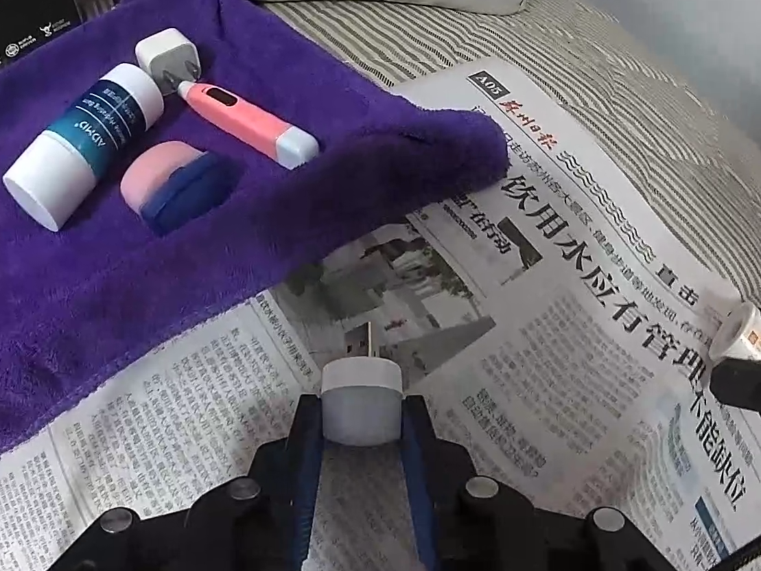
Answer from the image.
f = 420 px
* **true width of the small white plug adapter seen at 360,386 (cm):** 2.2
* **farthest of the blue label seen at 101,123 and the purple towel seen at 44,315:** blue label
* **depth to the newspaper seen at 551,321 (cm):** 14.5
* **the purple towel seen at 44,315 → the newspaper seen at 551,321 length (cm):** 16.9
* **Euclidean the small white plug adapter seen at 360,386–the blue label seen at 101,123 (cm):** 14.5
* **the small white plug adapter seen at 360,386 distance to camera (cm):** 11.2
